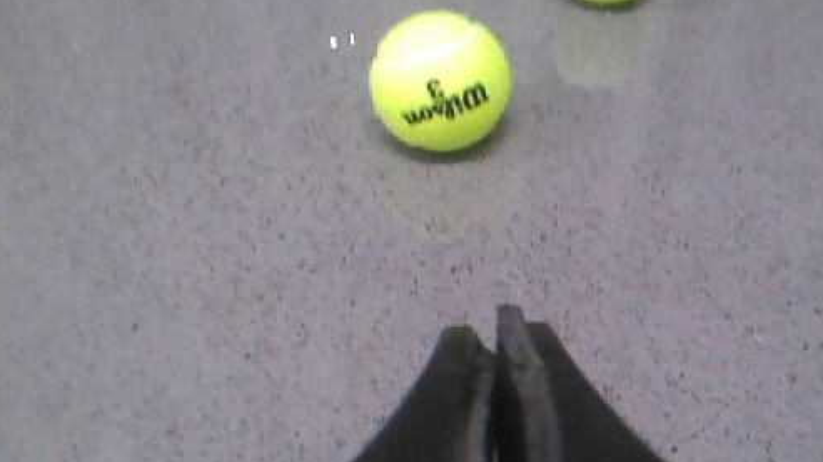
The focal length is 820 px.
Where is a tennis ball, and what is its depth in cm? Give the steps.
Pixel: (441, 67)
Endpoints: (369, 80), (509, 80)
Size in pixels = 509 − 369 = 140 px
Actual size ≈ 6.7 cm
Depth = focal length × actual size ÷ size in pixels = 820 × 6.7 ÷ 140 = 39.2 cm
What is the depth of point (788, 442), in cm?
29.1
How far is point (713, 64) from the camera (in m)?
0.475
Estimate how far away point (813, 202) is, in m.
0.385
